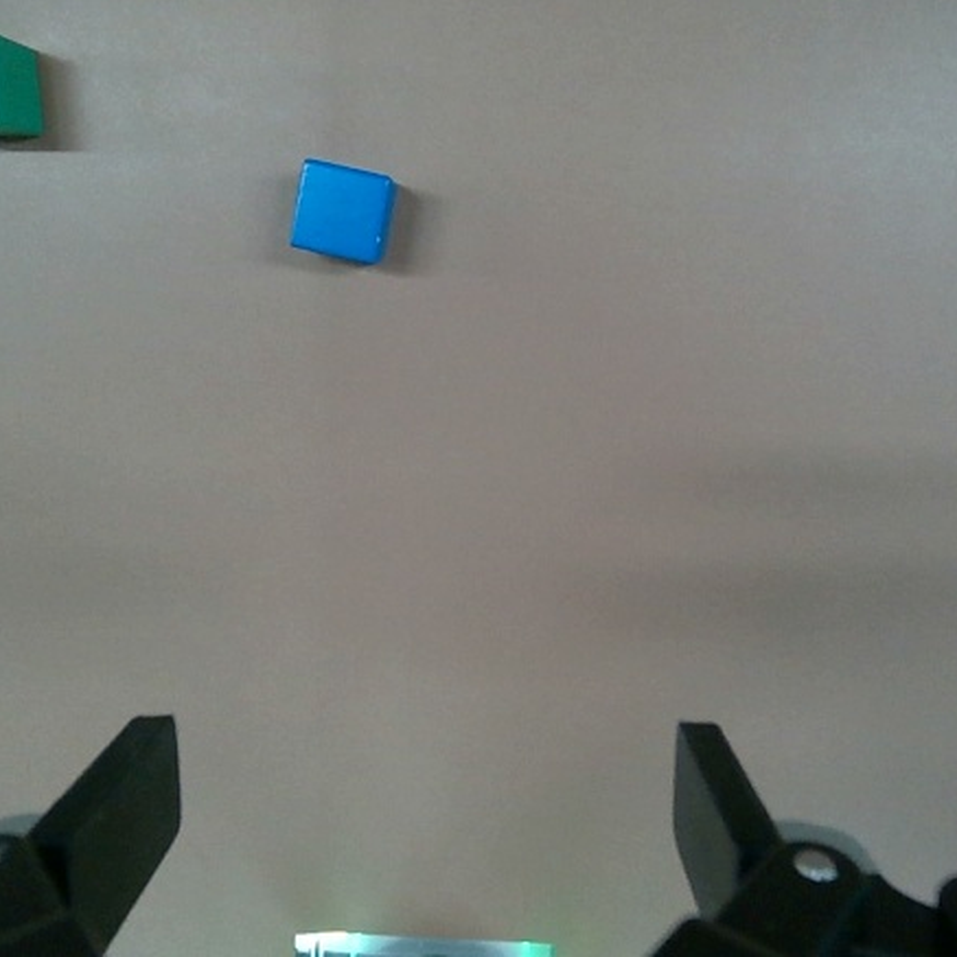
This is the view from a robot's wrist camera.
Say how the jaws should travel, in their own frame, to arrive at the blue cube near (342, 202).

Left by 2.8in; up by 6.0in; forward by 13.1in

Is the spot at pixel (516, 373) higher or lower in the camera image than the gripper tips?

Higher

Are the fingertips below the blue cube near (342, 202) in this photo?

Yes

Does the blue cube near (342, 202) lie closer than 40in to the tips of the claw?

Yes

